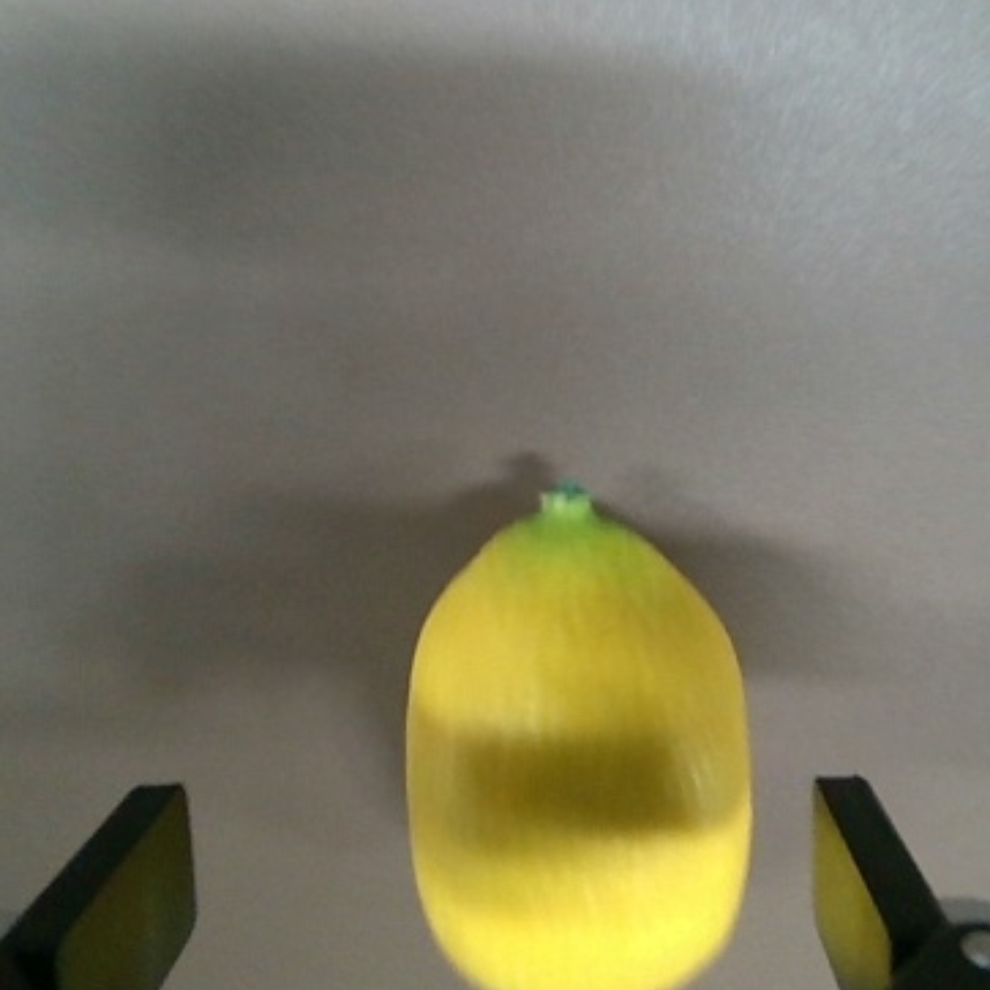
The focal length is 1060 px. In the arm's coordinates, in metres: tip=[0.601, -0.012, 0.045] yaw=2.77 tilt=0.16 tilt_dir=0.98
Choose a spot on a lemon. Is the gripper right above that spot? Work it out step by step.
Lemon: at (574, 765)
Where the gripper would land: (504, 792)
Error right in the image ~ 0.011 m
Error up in the image ~ 0.008 m
Image right, in the arm's axes = (cos(yaw), sin(yaw)) = (cos(2.77), sin(2.77)) = (-0.932, 0.363)
Image up, in the arm's axes = (-sin(yaw), cos(yaw)) = (-0.363, -0.932)
Move = error right * image right + error up * image up = 0.011 * (-0.932, 0.363) + 0.008 * (-0.363, -0.932) = (-0.013, -0.003) m
New position = tip + move = (0.601, -0.012) + (-0.013, -0.003) = (0.588, -0.015) m
Length of the move = sqrt((-0.013)**2 + (-0.003)**2) = 0.013 m
Lined up (within 0.02 m)? 0.013 < 0.02, so yes
